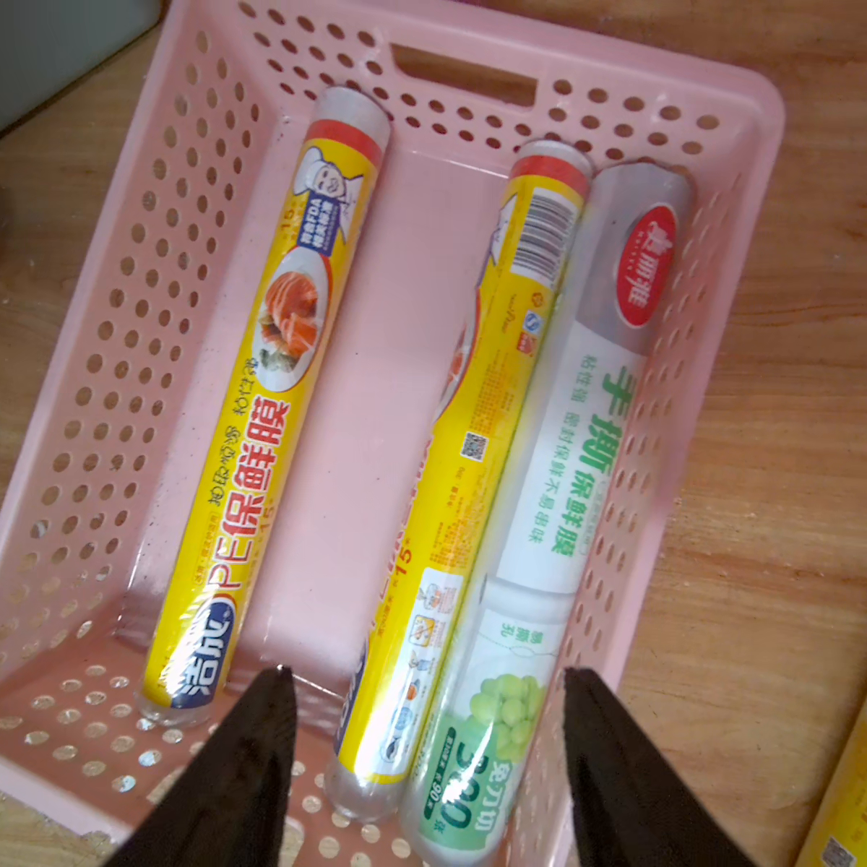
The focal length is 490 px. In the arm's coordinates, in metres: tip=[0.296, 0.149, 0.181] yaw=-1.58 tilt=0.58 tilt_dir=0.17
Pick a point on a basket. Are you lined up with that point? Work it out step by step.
Basket: at (75, 389)
Where the gripper would land: (473, 575)
Offset right in the picture ≈ -0.177 m
Offset up in the picture ≈ 0.075 m
Picture right, in the arm's axes = (cos(yaw), sin(yaw)) = (cos(-1.58), sin(-1.58)) = (-0.009, -1.000)
Picture up, in the arm's axes = (-sin(yaw), cos(yaw)) = (1.000, -0.009)
Move = offset right × picture right + offset up × picture up = -0.177 × (-0.009, -1.000) + 0.075 × (1.000, -0.009) = (0.077, 0.176) m
Target = tip + move = (0.296, 0.149) + (0.077, 0.176) = (0.373, 0.325) m
Distance to move = √(0.077² + 0.176²) = 0.192 m
Lined up (within 0.02 m)? 0.192 ≥ 0.02, so no
